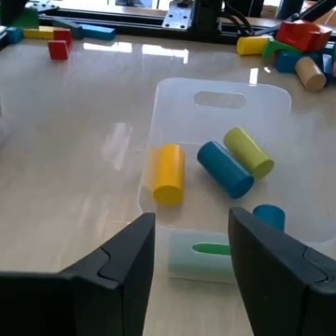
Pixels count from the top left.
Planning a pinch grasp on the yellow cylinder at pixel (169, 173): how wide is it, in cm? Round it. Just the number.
3

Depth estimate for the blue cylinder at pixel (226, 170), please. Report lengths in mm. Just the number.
298

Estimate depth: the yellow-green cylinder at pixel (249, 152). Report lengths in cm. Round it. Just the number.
32

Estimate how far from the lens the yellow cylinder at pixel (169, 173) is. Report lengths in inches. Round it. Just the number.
11

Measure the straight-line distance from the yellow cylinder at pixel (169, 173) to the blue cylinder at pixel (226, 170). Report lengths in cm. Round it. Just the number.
6

